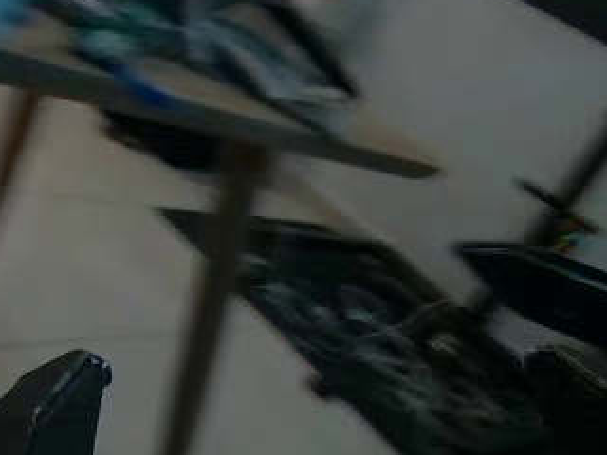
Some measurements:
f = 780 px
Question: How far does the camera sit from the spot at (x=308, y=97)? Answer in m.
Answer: 0.643 meters

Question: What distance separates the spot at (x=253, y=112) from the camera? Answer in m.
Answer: 0.597 meters

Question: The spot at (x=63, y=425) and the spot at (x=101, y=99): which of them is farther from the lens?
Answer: the spot at (x=101, y=99)

